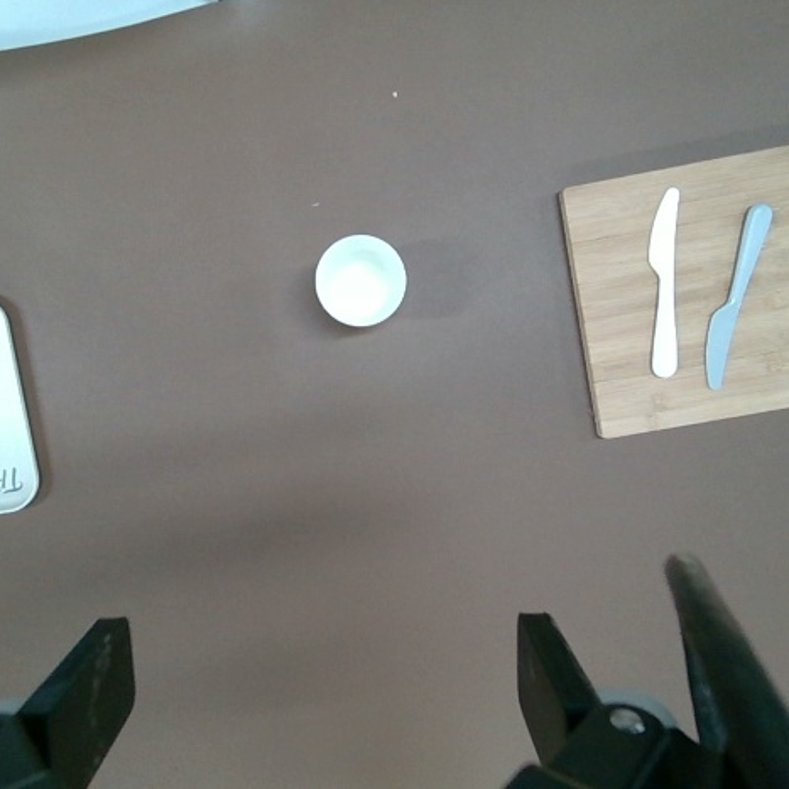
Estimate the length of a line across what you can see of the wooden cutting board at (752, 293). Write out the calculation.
Real size ≈ 23.7 cm
Edges: (729, 157), (772, 409)
Size in pixels = sqrt((772 - 729)^2 + (409 - 157)^2) = 256 px
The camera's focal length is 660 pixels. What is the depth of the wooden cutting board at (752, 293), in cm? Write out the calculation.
Depth = focal length * real size / size in pixels = 660 * 23.7 / 256 = 61.1 cm
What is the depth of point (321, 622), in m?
0.658
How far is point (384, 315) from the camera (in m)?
0.555
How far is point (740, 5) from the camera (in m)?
0.596
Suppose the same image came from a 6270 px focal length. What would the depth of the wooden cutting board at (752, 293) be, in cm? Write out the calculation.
Depth = focal length * real size / size in pixels = 6270 * 23.7 / 256 = 580.5 cm
